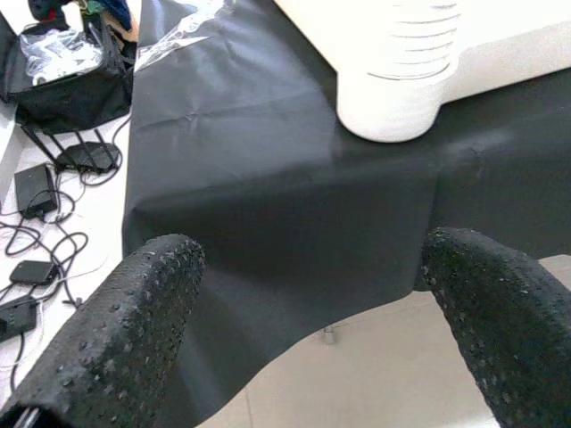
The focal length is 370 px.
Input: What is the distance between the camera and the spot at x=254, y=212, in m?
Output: 0.220 metres
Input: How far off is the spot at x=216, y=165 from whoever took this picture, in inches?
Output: 8.8 inches
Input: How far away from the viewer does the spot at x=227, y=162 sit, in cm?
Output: 22.5 centimetres
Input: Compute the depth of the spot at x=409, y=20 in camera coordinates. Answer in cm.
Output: 16.2 centimetres
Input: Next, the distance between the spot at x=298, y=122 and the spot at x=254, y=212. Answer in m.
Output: 0.071 metres
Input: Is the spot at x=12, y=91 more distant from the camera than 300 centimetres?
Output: no
